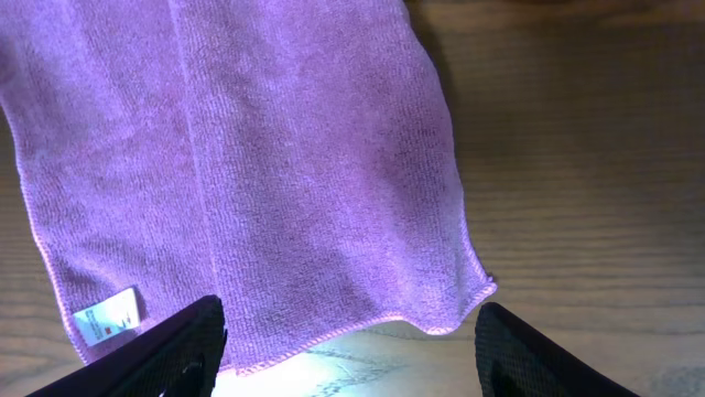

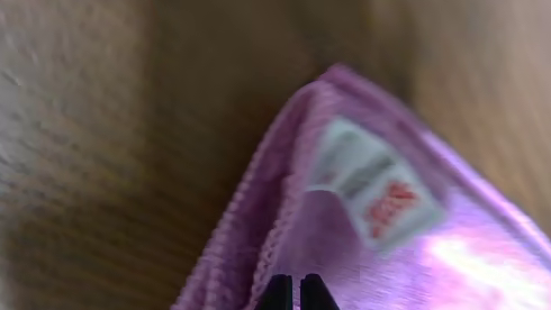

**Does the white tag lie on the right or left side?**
Right

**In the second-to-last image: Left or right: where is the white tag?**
Left

